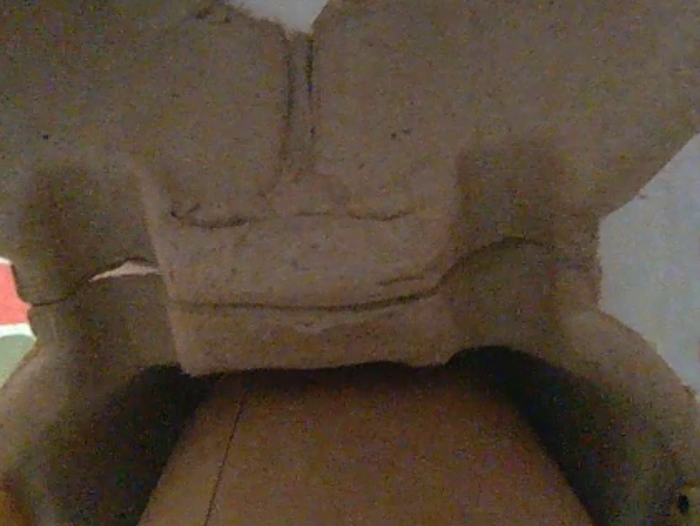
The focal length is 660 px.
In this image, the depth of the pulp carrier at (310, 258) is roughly 0.081 m.
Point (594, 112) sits 0.087 m from the camera.
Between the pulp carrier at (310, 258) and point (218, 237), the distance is 0.012 m.
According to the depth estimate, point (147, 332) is 0.094 m from the camera.
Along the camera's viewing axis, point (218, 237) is 0.082 m out.
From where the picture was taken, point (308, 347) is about 0.084 m away.
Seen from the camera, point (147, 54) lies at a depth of 0.095 m.
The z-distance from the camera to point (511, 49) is 0.090 m.
